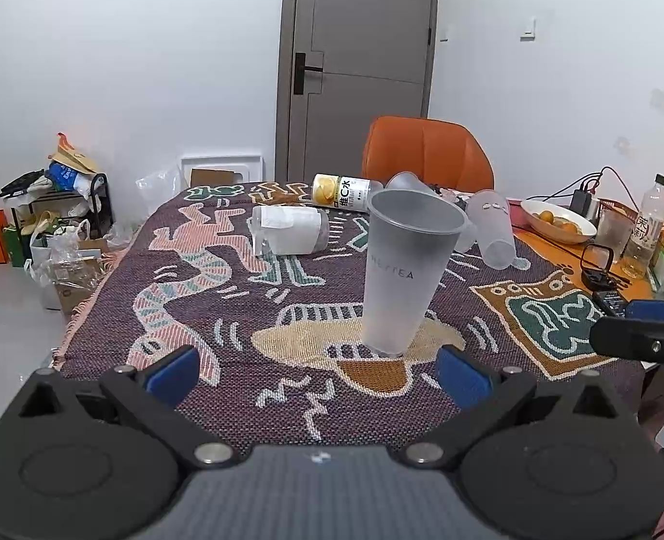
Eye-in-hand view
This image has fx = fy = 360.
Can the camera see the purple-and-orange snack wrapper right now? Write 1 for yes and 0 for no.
0
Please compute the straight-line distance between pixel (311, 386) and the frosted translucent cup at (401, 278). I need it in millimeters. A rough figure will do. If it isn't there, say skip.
117 millimeters
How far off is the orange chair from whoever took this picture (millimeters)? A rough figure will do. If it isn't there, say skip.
1066 millimeters
